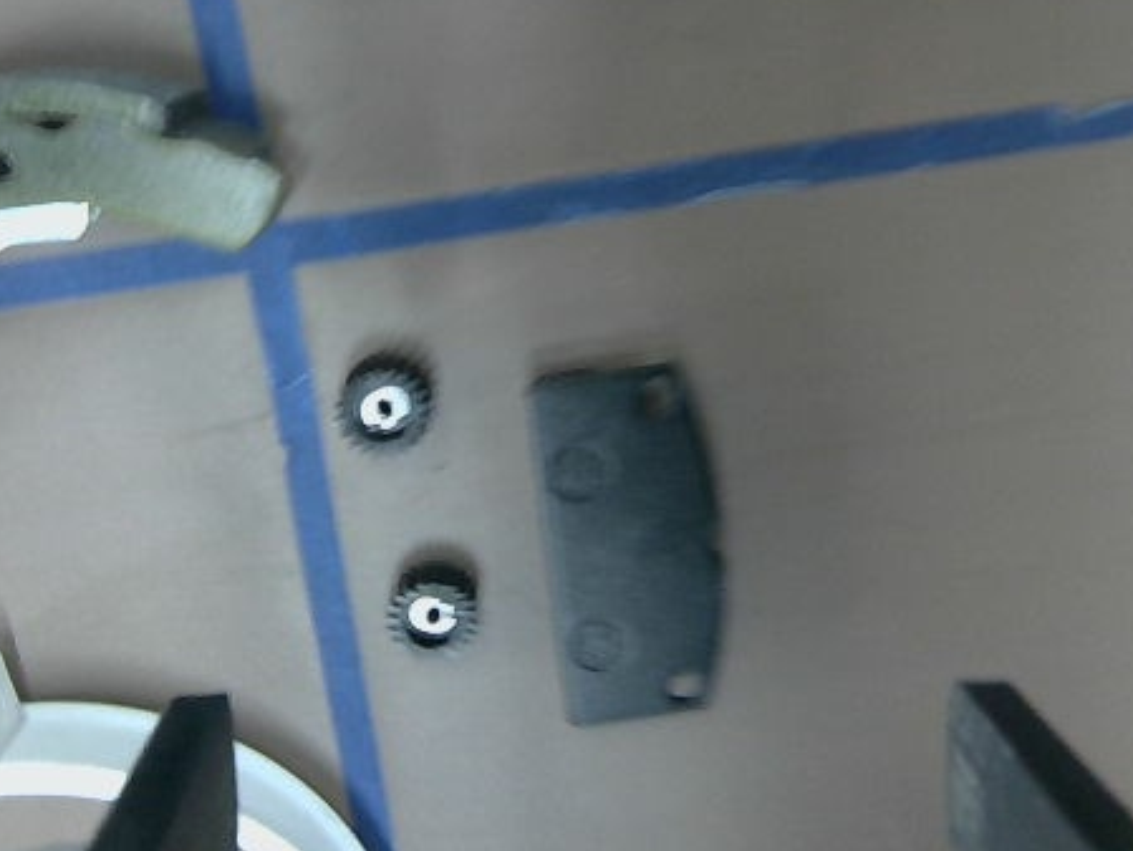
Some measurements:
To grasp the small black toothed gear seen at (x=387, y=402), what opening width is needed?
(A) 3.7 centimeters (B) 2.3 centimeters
(B) 2.3 centimeters
